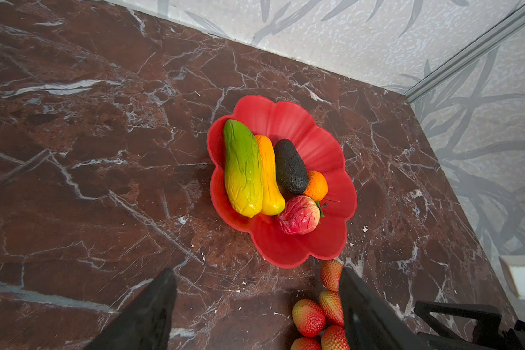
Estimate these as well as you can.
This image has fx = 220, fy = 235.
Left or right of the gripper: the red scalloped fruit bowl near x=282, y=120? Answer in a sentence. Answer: Compared with the jaws, the red scalloped fruit bowl near x=282, y=120 is off to the right.
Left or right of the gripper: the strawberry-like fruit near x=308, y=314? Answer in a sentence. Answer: Compared with the jaws, the strawberry-like fruit near x=308, y=314 is off to the right.
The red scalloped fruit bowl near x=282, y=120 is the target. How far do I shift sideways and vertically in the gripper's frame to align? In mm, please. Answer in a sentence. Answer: The sideways and vertical offset from the gripper's axis to the red scalloped fruit bowl near x=282, y=120 is 51 millimeters to the right and 31 millimeters down.
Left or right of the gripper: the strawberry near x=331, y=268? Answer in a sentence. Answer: Compared with the jaws, the strawberry near x=331, y=268 is off to the right.
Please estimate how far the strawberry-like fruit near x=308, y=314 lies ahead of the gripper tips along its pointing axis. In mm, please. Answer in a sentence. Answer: Counting only the direction the gripper points, the strawberry-like fruit near x=308, y=314 is ahead of the jaw tips by 97 millimeters.
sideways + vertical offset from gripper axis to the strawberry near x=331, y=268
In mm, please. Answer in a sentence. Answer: The in-plane displacement from the gripper axis to the strawberry near x=331, y=268 amounts to 105 millimeters to the right and 172 millimeters down.
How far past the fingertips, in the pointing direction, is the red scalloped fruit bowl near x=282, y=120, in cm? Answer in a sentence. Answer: The approach-axis offset between the TCP and the red scalloped fruit bowl near x=282, y=120 is 31.5 centimeters.
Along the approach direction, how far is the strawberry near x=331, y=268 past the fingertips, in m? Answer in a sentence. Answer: To be level with the strawberry near x=331, y=268, the gripper must still advance 0.138 meters.
